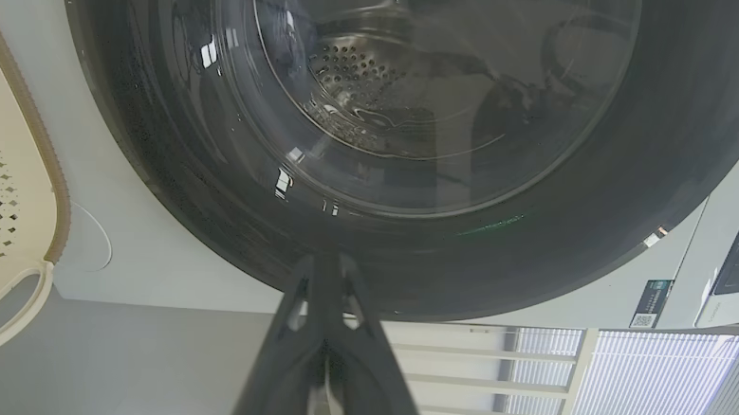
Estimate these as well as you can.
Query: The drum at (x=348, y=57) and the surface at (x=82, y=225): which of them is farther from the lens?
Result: The surface at (x=82, y=225) is the more distant one.
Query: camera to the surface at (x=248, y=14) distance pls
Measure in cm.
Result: Roughly 35.8 centimeters.
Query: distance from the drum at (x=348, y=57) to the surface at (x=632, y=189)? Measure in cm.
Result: It's about 24.2 centimeters.
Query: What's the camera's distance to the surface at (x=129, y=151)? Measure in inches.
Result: It's roughly 14.1 inches from the lens.
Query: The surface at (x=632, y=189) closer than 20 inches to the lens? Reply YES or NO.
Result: YES
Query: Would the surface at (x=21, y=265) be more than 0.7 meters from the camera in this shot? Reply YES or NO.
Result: NO
